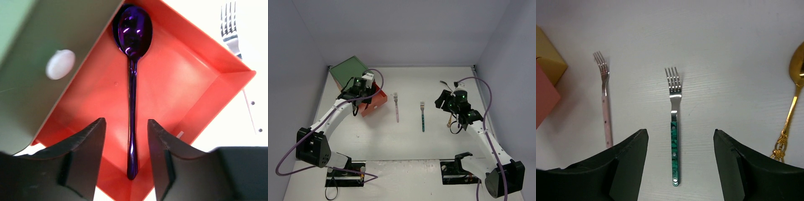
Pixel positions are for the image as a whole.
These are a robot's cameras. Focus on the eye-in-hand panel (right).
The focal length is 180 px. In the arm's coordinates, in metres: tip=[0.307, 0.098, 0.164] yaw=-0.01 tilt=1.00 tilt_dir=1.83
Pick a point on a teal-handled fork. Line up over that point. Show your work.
Teal-handled fork: at (674, 136)
Where the gripper would land: (718, 129)
Gap right in the picture ≈ -0.077 m
Gap up in the picture ≈ -0.014 m
Picture right, in the arm's axes = (cos(yaw), sin(yaw)) = (cos(-0.01), sin(-0.01)) = (1.000, -0.010)
Picture up, in the arm's axes = (-sin(yaw), cos(yaw)) = (0.010, 1.000)
Move = gap right × picture right + gap up × picture up = -0.077 × (1.000, -0.010) + (-0.014) × (0.010, 1.000) = (-0.077, -0.013) m
Target = tip + move = (0.307, 0.098) + (-0.077, -0.013) = (0.230, 0.085) m
Length of the move = √((-0.077)² + (-0.013)²) = 0.078 m
Lined up before the move (within 0.02 m)? 0.078 ≥ 0.02, so no
